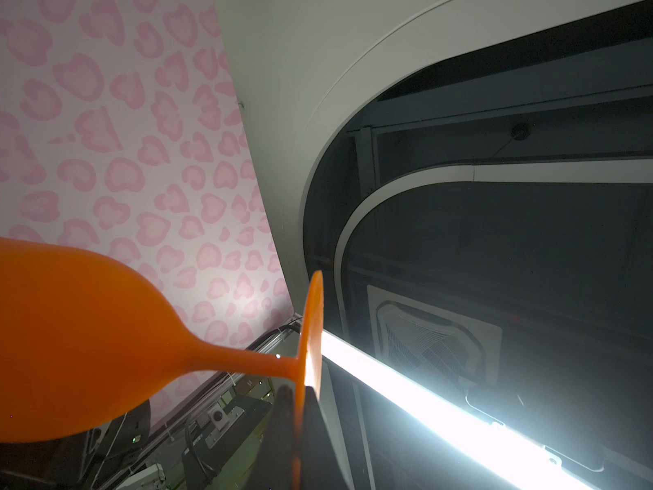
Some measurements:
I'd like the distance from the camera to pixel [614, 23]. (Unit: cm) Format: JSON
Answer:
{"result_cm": 134}
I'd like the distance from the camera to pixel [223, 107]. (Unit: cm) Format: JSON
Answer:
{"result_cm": 66}
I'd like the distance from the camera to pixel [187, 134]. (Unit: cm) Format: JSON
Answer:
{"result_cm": 60}
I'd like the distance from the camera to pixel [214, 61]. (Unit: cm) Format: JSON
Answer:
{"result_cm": 62}
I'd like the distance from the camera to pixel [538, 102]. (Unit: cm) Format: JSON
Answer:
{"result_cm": 164}
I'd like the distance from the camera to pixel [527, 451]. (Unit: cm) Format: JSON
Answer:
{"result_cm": 52}
